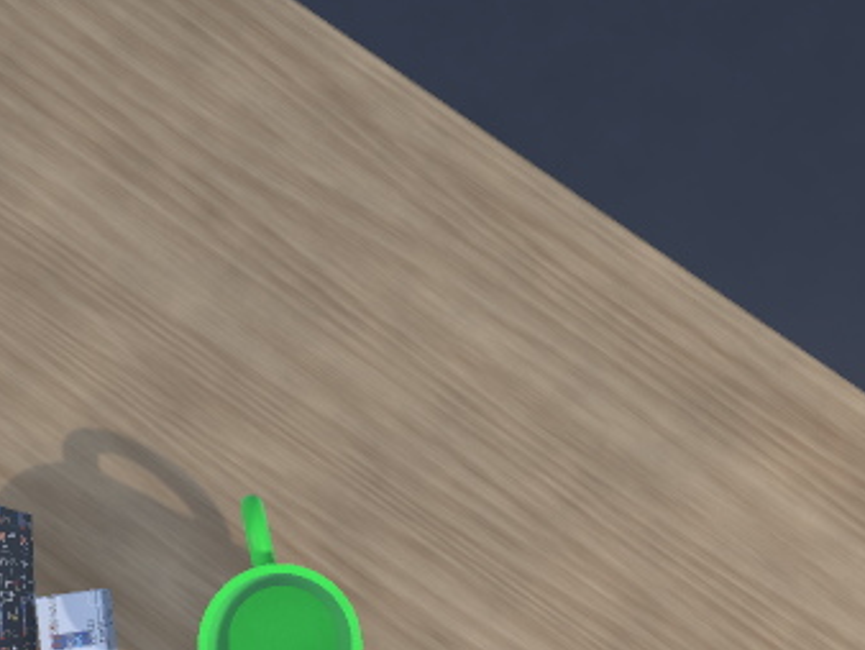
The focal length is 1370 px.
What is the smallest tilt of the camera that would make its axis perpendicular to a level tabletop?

12 deg

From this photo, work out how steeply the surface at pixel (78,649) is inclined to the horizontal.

0 deg

